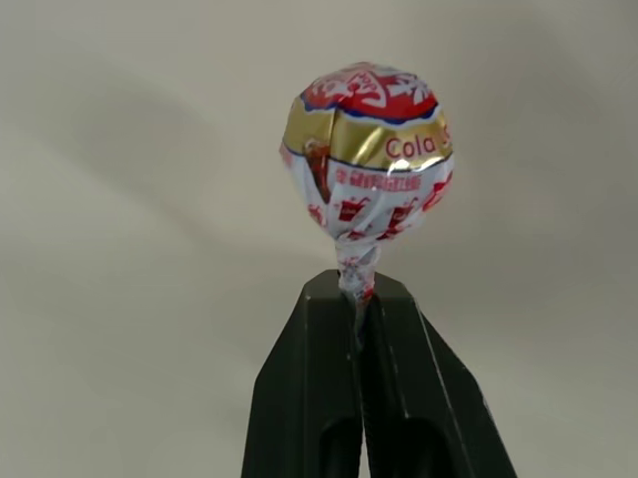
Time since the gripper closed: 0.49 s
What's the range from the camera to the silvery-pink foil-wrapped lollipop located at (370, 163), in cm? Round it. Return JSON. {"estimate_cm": 7}
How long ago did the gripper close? 0.49 s
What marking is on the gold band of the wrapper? The gold band has the word "Cola" printed on it in red letters.
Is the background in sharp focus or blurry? Blurry
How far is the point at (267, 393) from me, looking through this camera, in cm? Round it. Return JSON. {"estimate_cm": 6}
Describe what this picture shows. A black gripper holds a wrapped lollipop by its stick in front of a plain, pale background.
